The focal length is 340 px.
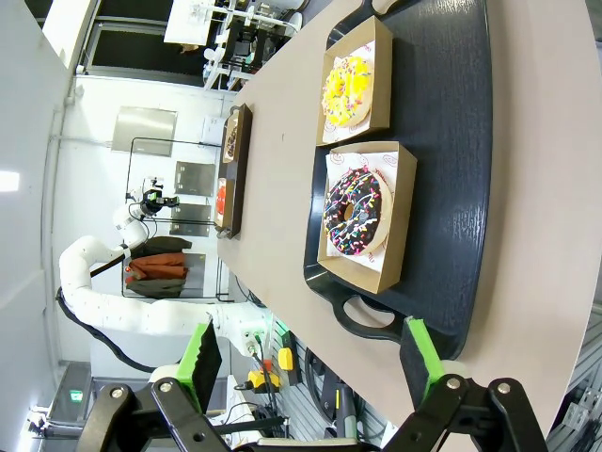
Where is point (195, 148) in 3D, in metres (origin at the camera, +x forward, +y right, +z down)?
(4.169, -1.379, -1.114)

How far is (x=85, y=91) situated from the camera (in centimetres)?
348.9

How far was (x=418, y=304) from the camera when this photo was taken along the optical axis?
31.1 cm

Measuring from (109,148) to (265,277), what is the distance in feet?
13.06

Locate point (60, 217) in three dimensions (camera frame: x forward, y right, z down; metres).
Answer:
(3.546, -3.044, -0.221)

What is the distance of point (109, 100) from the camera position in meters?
3.64

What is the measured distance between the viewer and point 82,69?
3384 millimetres

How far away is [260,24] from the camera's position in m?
3.06

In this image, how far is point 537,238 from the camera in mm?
205

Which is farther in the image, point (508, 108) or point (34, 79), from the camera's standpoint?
point (34, 79)

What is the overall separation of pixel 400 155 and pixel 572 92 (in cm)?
16.7

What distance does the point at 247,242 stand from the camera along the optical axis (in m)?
0.86

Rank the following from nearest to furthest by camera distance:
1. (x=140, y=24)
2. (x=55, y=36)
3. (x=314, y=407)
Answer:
(x=314, y=407) < (x=55, y=36) < (x=140, y=24)

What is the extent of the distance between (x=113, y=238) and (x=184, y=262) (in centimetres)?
98.8

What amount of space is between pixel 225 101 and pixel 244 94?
357.4 cm

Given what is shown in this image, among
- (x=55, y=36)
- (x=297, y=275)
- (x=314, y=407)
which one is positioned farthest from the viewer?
(x=55, y=36)

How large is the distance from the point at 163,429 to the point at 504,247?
0.25 m

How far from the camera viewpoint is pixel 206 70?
10.478 ft

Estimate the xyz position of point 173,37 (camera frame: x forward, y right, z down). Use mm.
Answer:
(2648, -1195, -1836)

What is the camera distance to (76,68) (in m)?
3.35

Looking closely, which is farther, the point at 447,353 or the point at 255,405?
the point at 255,405

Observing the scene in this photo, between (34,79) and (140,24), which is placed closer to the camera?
(34,79)

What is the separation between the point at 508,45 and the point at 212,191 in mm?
4329
